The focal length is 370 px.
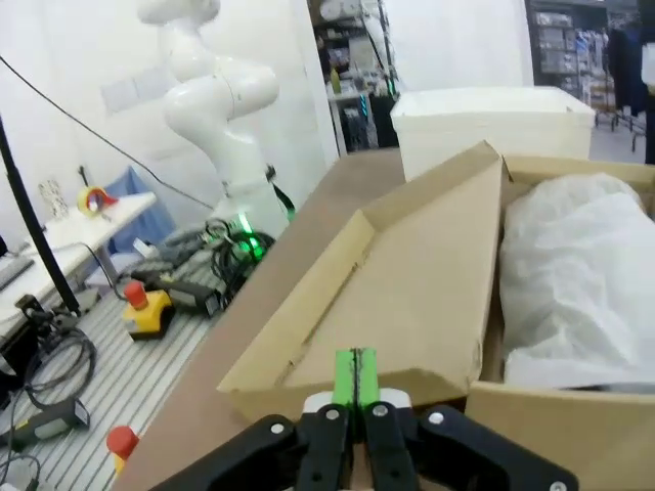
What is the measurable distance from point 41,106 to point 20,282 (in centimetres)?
179.1

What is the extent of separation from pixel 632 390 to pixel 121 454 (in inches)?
17.78

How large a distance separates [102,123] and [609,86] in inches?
203.44

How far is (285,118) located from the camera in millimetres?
1764

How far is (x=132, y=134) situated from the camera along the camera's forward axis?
201.0 centimetres

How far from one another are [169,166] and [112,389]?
72.18 inches

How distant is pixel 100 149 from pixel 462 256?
8.071 ft

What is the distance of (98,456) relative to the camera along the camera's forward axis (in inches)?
16.13

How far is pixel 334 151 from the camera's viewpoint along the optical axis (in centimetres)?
194.9

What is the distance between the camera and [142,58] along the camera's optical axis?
1772mm

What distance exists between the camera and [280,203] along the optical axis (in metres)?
0.884

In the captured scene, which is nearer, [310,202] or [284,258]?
[284,258]

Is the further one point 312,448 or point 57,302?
point 57,302

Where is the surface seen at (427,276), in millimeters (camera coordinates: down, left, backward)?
(19, -84, -303)

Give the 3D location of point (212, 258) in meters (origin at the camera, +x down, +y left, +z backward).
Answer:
(0.009, 0.237, -0.746)

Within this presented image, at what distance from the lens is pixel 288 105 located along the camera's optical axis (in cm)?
174.1

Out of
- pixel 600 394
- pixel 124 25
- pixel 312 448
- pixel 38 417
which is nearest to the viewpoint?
pixel 312 448

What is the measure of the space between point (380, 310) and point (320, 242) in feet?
0.832

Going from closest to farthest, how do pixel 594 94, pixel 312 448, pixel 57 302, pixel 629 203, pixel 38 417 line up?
1. pixel 312 448
2. pixel 629 203
3. pixel 38 417
4. pixel 57 302
5. pixel 594 94

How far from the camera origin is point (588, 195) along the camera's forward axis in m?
0.303

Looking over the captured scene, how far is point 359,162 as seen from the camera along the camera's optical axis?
839 millimetres

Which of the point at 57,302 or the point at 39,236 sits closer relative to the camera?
the point at 39,236

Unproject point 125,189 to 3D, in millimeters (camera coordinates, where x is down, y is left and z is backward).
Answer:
(-358, 1125, -1847)
